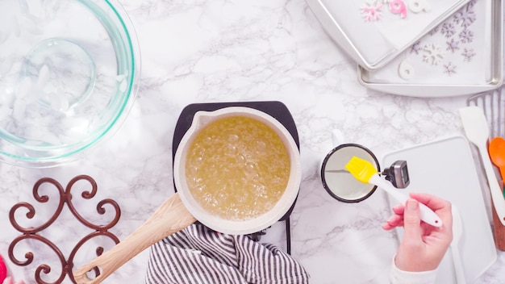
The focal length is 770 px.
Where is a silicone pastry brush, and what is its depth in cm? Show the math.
Pixel: (374, 179)
Endpoints: (348, 161), (441, 224)
Span in pixels = √((441 - 348)² + (224 - 161)²) = 112 px
Actual span ≈ 15.5 cm
Depth = focal length × actual span / span in pixels = 770 × 15.5 / 112 = 106.6 cm
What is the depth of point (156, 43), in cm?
115.2
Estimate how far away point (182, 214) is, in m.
1.023
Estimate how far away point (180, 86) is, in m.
1.157
